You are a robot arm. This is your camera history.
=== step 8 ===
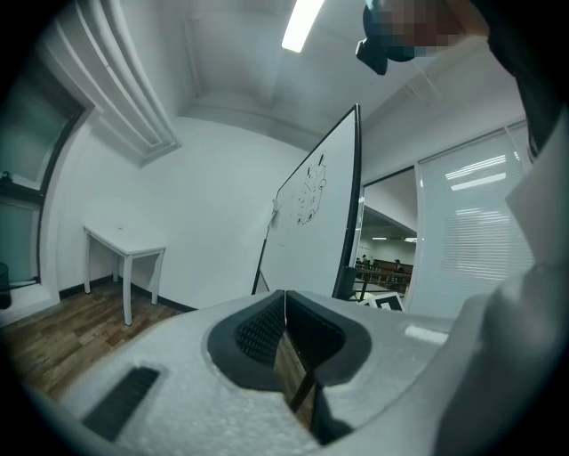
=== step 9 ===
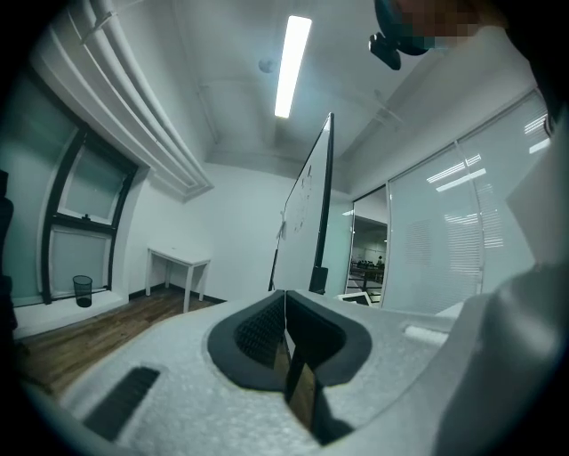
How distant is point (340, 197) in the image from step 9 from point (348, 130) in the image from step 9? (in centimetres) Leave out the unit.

144

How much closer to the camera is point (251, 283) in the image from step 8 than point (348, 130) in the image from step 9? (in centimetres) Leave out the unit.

70

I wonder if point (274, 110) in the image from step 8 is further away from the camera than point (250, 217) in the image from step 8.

Yes.

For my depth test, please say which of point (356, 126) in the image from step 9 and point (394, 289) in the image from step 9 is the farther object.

point (356, 126) in the image from step 9

